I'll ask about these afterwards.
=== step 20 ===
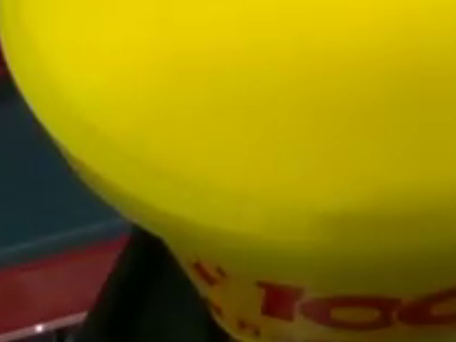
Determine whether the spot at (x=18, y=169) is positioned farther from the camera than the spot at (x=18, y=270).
yes

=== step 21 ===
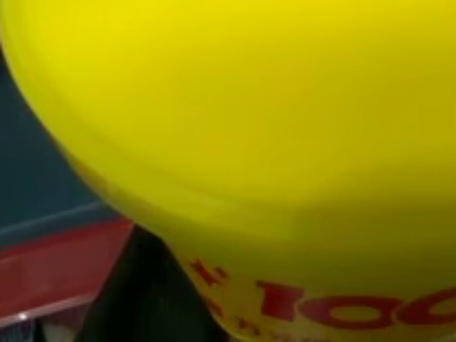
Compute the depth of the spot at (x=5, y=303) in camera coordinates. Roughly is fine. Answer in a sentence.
The camera is 374 millimetres from the spot at (x=5, y=303).

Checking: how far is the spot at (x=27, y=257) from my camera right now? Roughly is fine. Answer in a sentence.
The depth is 364 millimetres.

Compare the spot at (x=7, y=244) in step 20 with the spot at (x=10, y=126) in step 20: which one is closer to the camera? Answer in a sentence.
The spot at (x=7, y=244) in step 20 is closer to the camera.

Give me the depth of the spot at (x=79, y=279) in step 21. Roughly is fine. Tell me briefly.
Depth: 371 millimetres.

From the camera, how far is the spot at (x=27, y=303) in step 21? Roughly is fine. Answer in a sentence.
It's roughly 376 millimetres from the lens.

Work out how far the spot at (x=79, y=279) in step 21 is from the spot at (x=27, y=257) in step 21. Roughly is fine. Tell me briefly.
~28 millimetres

